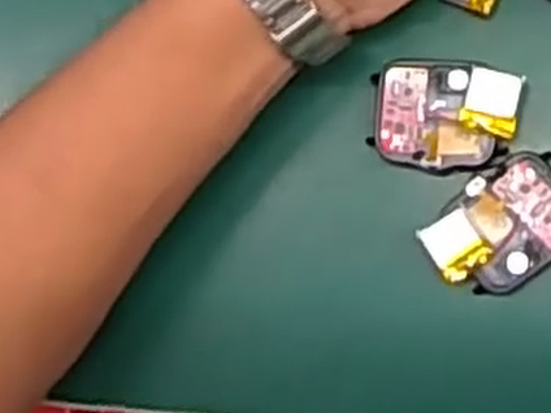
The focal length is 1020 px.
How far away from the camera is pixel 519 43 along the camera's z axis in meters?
0.352

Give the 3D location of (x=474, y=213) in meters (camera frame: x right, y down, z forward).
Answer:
(0.069, 0.003, 0.349)

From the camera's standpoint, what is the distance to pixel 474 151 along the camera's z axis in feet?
1.150

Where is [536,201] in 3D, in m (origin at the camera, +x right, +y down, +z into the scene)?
(0.088, -0.001, 0.337)

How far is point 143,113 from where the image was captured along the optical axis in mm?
325

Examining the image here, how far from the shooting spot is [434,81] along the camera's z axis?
0.352m

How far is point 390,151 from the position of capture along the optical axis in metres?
0.354

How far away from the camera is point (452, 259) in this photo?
338mm

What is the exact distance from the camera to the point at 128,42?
32.3 centimetres

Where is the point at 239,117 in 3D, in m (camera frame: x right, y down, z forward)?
(-0.011, -0.030, 0.342)

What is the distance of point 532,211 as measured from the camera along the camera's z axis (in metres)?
0.338

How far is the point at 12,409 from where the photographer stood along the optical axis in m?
0.365
